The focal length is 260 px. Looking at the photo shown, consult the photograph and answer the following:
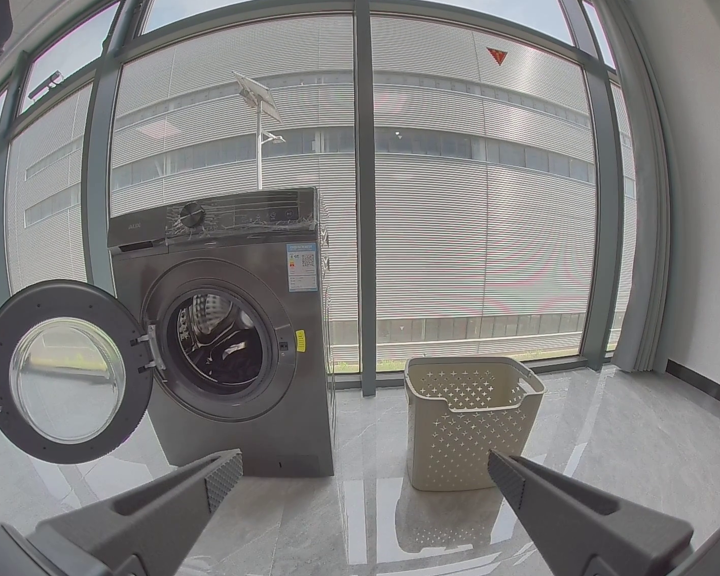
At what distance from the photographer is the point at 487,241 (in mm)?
1240

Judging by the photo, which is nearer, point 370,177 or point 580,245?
point 370,177

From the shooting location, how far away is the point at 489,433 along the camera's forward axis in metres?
0.58

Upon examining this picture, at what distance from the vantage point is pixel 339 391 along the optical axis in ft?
4.10

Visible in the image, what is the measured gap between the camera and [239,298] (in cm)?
59.6

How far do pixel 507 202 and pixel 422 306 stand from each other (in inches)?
27.11

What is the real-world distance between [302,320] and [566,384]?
4.840ft

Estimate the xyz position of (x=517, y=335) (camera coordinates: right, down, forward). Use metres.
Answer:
(0.898, 0.254, 1.348)

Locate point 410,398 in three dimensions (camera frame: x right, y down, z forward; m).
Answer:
(0.133, 0.286, 0.642)

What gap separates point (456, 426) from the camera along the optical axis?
0.58 metres

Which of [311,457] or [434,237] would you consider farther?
[434,237]

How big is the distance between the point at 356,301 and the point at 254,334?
63.6 cm

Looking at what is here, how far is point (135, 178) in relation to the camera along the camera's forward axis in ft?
3.68

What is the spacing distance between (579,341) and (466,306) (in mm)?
933

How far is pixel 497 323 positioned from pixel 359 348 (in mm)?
760

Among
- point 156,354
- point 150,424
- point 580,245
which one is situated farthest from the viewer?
point 580,245

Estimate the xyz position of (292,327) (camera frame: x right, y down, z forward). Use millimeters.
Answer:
(-160, 91, 610)

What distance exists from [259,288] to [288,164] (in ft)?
2.72

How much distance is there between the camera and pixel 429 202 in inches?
46.78

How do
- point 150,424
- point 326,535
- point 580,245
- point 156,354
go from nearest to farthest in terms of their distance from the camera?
point 326,535 < point 156,354 < point 150,424 < point 580,245

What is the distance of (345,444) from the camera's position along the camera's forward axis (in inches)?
33.72

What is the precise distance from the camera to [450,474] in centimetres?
60.5

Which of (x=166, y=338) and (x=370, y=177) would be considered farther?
(x=370, y=177)
